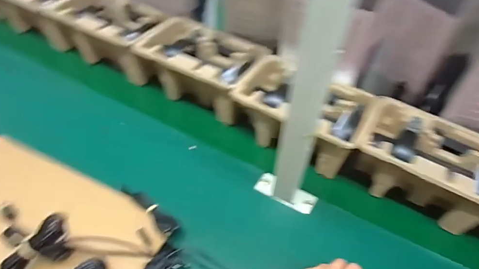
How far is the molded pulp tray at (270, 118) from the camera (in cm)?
58.8
